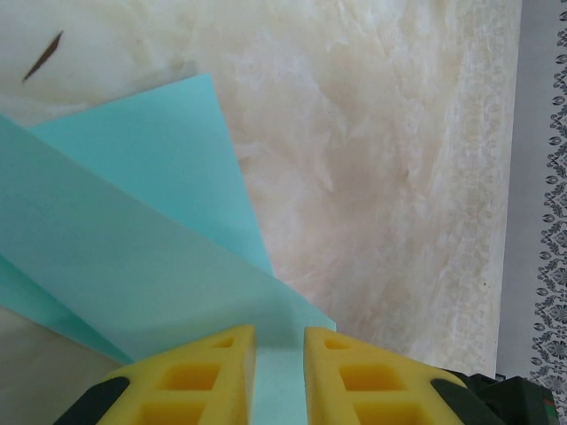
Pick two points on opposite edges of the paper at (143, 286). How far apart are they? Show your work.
Physical size: about 3.0 cm
Edges: (111, 342), (181, 224)
Apparent size = sqrt((181 - 111)^2 + (342 - 224)^2) = 137 px
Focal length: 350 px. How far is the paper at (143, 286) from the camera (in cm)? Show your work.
Distance from the camera = focal length * physical size / apparent size = 350 * 3.0 / 137 = 7.7 cm
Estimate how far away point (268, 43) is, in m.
0.117
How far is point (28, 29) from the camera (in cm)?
6.8
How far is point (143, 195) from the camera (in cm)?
8.5
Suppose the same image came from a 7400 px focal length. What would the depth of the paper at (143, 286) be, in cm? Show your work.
Distance from the camera = focal length * physical size / apparent size = 7400 * 3.0 / 137 = 162.0 cm
